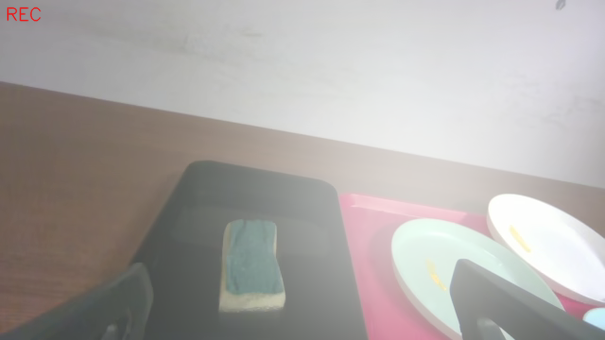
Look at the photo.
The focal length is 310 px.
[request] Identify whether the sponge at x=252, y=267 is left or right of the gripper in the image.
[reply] Left
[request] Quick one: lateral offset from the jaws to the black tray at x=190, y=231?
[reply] Left by 12.1 cm
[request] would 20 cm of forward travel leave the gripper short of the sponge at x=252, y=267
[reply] No
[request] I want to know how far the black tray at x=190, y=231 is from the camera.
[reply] About 32.8 cm
